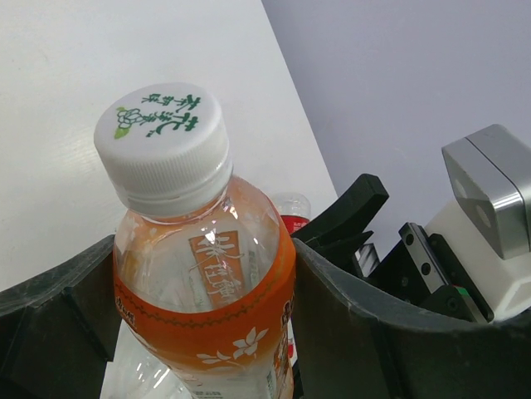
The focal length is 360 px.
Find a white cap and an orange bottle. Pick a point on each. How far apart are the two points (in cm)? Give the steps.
White cap: pixel (160, 137), depth ≈ 8.8 cm
Orange bottle: pixel (204, 253), depth ≈ 10.4 cm
Difference across the image ≈ 3.2 cm
Depth difference = 10.4 - 8.8 = 1.6 cm
Straight-line distance = √(difference across the image² + depth difference²) = √(3.2² + 1.6²) = 3.6 cm
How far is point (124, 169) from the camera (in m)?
0.087
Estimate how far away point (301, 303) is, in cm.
11.6
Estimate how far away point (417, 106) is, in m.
0.602
